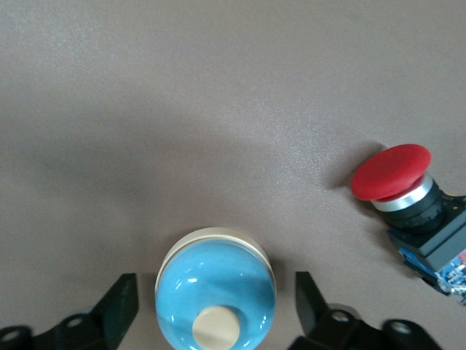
> If the camera image is displayed rotated a half-turn, which side, right or left, would the bell at 219,285 be on relative to the red mushroom push button at 404,190?
Right
> If the camera image were accidentally flipped horizontally twice, which side of the gripper would the red mushroom push button at 404,190 be on, right or left?
Right
> In a coordinate system for this image where y increases upward, would the bell at 219,285 get a higher y value than the red mushroom push button at 404,190?
No
